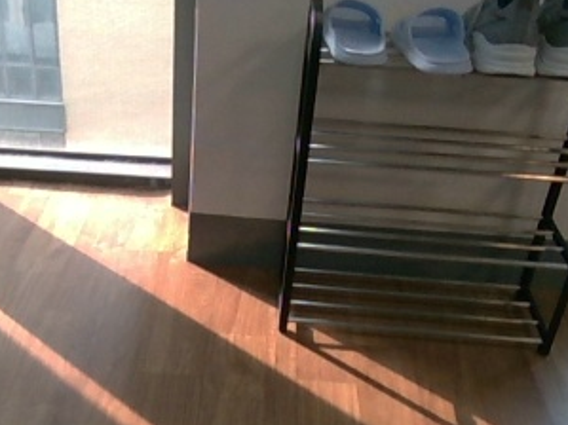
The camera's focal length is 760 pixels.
[request] closest to cam between the spot at (x=304, y=399) and the spot at (x=179, y=55)? Answer in a sentence.
[reply] That would be the spot at (x=304, y=399).
[request] How far does the camera sit from the spot at (x=234, y=414) (metres)? Answer in a sentence.
[reply] It's 1.1 m away.
[request] Checking: how far is the spot at (x=304, y=74) from my camera right now (metres)? Answer in a sentence.
[reply] The depth is 1.3 m.
[request] Which one's further back, the spot at (x=302, y=370) or the spot at (x=534, y=184)? Answer in a sentence.
[reply] The spot at (x=534, y=184) is further away.
[request] Depth to the spot at (x=559, y=334), please. In metres, please. Tell me briefly.
[reply] Depth: 1.4 m.
